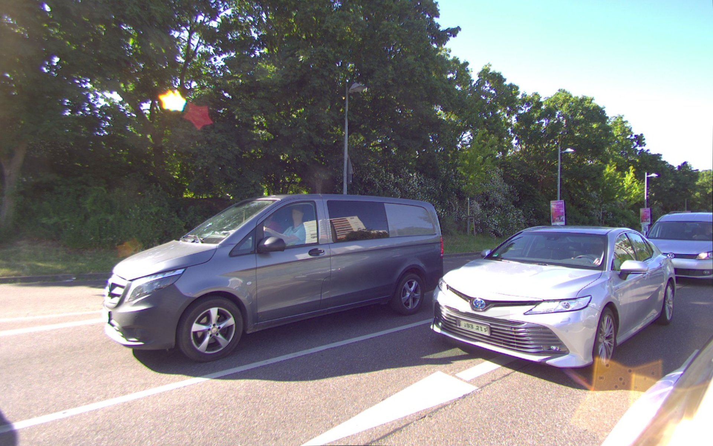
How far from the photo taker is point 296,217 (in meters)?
5.12

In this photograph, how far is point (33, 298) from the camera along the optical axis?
6.81 m

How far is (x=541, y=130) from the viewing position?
27924mm

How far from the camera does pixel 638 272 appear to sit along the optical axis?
176 inches

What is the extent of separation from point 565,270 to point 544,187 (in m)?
34.2

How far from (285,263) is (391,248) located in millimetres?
1834

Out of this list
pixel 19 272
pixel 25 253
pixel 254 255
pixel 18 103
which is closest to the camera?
pixel 254 255

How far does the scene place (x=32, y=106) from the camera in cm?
994

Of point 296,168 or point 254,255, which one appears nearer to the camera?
point 254,255

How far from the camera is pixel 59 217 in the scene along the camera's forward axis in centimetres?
1133

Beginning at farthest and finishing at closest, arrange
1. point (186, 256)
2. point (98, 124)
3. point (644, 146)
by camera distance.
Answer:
point (644, 146) > point (98, 124) > point (186, 256)

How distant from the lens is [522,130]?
2808 centimetres

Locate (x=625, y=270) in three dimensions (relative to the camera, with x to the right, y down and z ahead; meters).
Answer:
(3.17, 0.57, 4.27)

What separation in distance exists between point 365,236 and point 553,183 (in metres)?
29.5

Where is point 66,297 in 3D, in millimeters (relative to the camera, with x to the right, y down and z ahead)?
(-5372, 1424, 6939)

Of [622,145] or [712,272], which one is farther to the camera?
[622,145]

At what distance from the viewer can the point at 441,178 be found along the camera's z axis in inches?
969

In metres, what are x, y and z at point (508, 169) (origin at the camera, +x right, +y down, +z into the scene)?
(12.74, -3.83, 29.91)

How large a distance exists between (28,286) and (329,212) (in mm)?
7450

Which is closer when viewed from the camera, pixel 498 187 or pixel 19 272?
pixel 19 272

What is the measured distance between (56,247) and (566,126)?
32592 millimetres

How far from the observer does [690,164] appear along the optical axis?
157 ft

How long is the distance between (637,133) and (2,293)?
60.3 meters
